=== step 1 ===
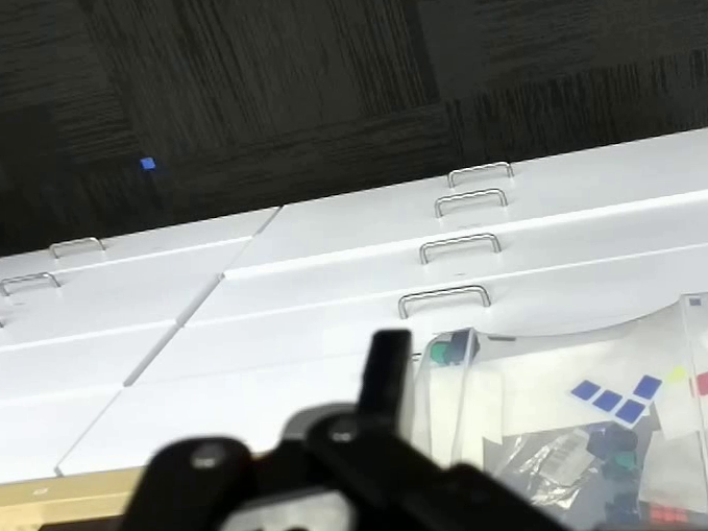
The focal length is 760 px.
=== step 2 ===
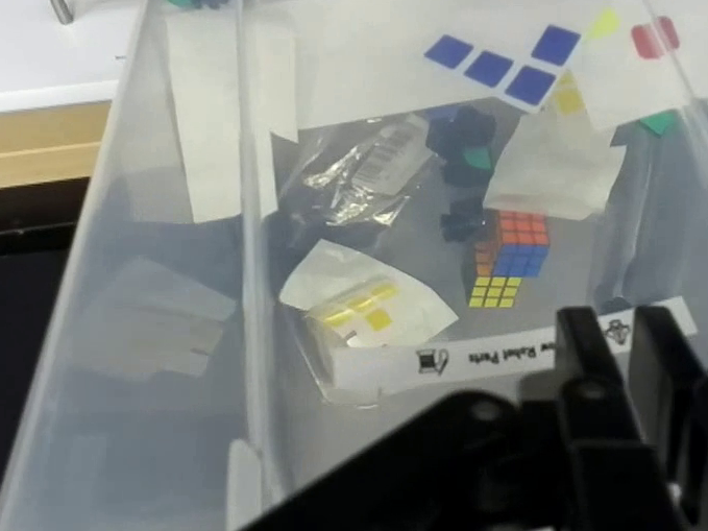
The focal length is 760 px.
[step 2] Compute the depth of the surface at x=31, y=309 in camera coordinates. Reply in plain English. The distance between the lens and the surface at x=31, y=309 is 0.43 m.
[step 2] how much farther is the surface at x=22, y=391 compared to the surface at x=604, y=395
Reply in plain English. Seen from the camera, the surface at x=22, y=391 lies further off than the surface at x=604, y=395 by about 0.28 m.
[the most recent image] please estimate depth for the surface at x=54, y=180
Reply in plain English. The camera is separated from the surface at x=54, y=180 by 0.47 m.
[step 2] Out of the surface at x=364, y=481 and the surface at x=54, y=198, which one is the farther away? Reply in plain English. As for the surface at x=364, y=481 and the surface at x=54, y=198, the farther away is the surface at x=54, y=198.
